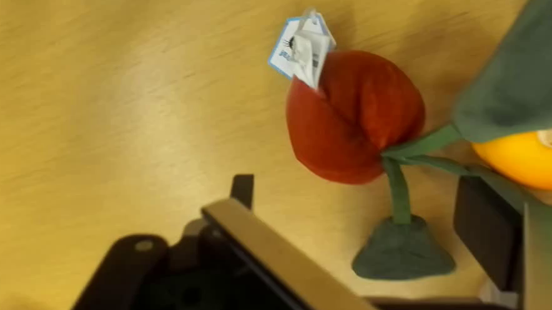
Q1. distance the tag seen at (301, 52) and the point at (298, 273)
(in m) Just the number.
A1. 0.146

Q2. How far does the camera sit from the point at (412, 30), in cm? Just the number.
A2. 27.3

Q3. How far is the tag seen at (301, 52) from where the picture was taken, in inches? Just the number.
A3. 8.6

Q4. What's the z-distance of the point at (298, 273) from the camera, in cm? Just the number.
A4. 9.3

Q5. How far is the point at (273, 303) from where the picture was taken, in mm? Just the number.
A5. 91

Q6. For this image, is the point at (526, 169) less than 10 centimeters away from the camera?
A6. No

